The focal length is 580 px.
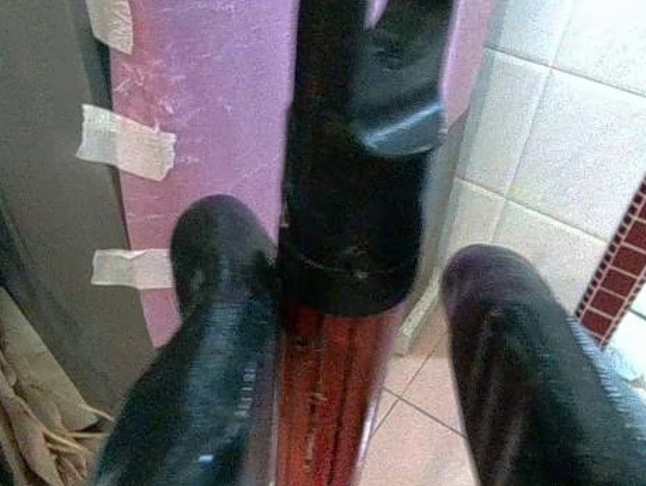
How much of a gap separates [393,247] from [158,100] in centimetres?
29.1

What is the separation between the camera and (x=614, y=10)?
757 millimetres

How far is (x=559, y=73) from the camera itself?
842mm

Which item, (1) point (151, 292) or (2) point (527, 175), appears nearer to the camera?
(1) point (151, 292)

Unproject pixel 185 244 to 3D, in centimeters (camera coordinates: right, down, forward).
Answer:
(-2.2, 0.0, 9.2)

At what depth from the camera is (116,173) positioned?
1.218 ft

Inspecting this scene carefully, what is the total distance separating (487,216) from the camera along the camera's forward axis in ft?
3.446

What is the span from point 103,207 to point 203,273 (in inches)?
14.12

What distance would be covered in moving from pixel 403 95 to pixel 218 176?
34.0cm

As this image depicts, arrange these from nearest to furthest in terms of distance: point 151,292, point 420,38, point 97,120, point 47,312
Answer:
point 420,38 < point 97,120 < point 151,292 < point 47,312

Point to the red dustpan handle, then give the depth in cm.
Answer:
(324, 444), 10.5 cm

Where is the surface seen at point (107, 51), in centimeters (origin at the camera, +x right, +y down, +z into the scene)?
(-12.2, -10.9, 32.6)

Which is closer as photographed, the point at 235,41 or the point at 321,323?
the point at 321,323

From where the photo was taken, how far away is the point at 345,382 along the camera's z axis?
0.093 meters

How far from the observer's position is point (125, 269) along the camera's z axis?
40.0cm

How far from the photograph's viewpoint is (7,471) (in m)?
0.725

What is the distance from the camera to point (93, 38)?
32.5 centimetres

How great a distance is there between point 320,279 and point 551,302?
3.3 cm
